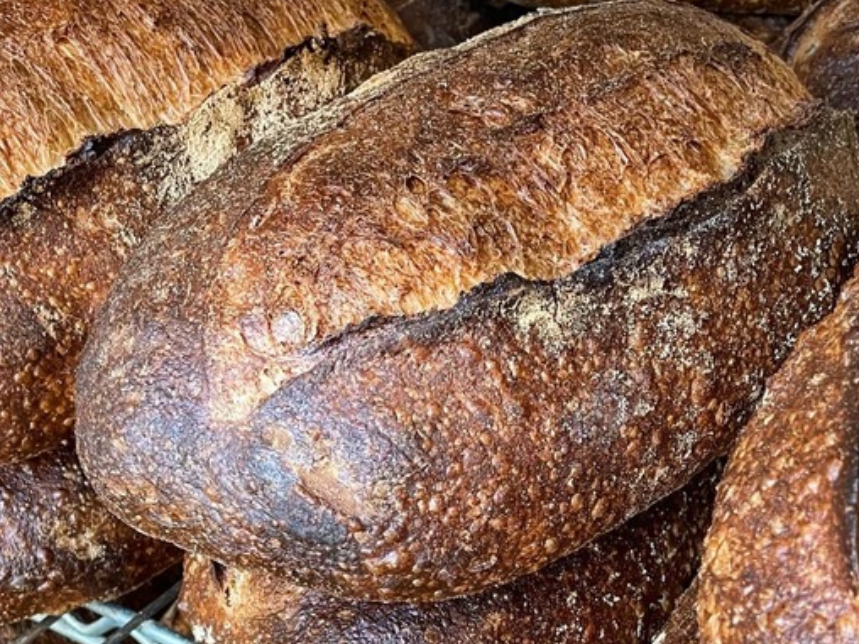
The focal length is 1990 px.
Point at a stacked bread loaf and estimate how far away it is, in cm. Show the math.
Pixel: (470, 347)
Edge pixels: (193, 563), (802, 97)
Size in the image = √((802 − 193)² + (563 − 97)²) = 767 px
Real size ≈ 23.0 cm
Depth = focal length × real size ÷ size in the image = 1990 × 23.0 ÷ 767 = 59.7 cm
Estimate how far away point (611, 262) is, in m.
0.596
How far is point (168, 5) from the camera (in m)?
0.697
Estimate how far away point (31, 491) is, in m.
0.718
